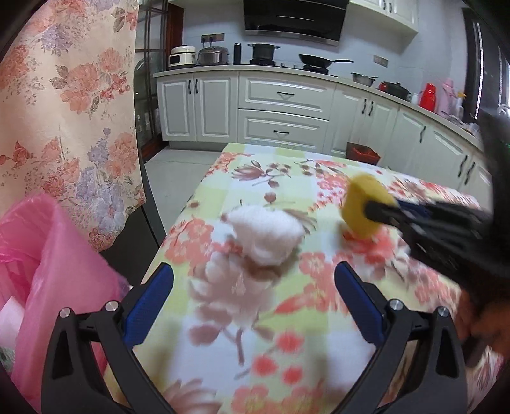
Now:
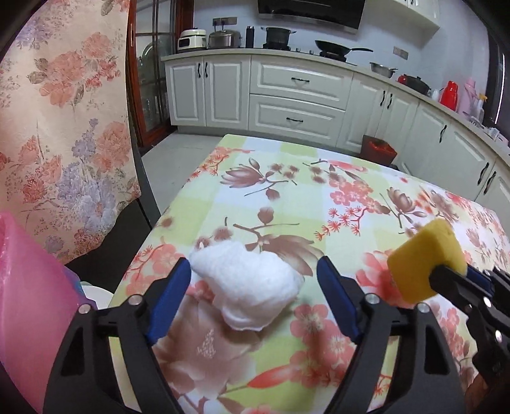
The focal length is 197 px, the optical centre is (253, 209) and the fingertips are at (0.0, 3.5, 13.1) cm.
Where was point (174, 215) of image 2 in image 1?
[199, 199]
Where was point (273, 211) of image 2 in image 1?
[275, 194]
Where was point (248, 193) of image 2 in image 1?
[255, 184]
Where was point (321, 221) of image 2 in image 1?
[312, 200]
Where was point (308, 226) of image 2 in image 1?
[302, 203]
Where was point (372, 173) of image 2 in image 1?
[350, 167]
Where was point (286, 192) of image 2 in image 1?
[283, 182]
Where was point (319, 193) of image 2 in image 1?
[308, 182]
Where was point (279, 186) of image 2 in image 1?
[277, 178]
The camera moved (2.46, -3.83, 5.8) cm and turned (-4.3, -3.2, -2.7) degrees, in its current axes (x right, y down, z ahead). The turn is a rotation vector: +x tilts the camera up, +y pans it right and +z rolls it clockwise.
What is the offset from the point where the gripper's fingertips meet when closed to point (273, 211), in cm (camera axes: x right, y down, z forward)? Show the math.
Match in image 1: (275, 194)
Lens distortion: small
With the camera's turn undone = (275, 194) rotated by (4.3, 3.2, 2.7) degrees = (288, 180)
Shift in y = 180 - 211 = -31 px
Pixels from centre = 180 - 209 = -29 px
Depth = (focal length × move down - pixels from centre × move ahead) / shift = (197 × (-3.83) - (-29) × 5.8) / (-31) = (-754.51 - (-168.2)) / (-31) = -586.31 / (-31) = 18.9 cm
Right of the camera = (x - centre x) × depth / focal length = (273 - 253) × 18.9 / 197 = 1.9 cm
Down from the camera = (y - centre y) × depth / focal length = (211 - 209) × 18.9 / 197 = 0.2 cm
From the fingertips = (right, down, depth) - fingertips = (1.9, 0.2, 18.9) - (0.0, 3.5, 13.1) = (1.9, -3.3, 5.8) cm
Would the fingertips close on that exact spot? no
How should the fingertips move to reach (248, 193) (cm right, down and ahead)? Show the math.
Match in image 1: (255, 184)
Lens distortion: small
With the camera's turn undone = (255, 184) rotated by (4.3, 3.2, 2.7) degrees = (268, 169)
Shift in y = 169 - 193 = -24 px
Pixels from centre = 169 - 209 = -40 px
Depth = (focal length × move down - pixels from centre × move ahead) / shift = (197 × (-3.83) - (-40) × 5.8) / (-24) = (-754.51 - (-232)) / (-24) = -522.51 / (-24) = 21.8 cm
Right of the camera = (x - centre x) × depth / focal length = (248 - 253) × 21.8 / 197 = -0.6 cm
Down from the camera = (y - centre y) × depth / focal length = (193 - 209) × 21.8 / 197 = -1.8 cm
From the fingertips = (right, down, depth) - fingertips = (-0.6, -1.8, 21.8) - (0.0, 3.5, 13.1) = (-0.6, -5.3, 8.7) cm
Would the fingertips close on that exact spot? no
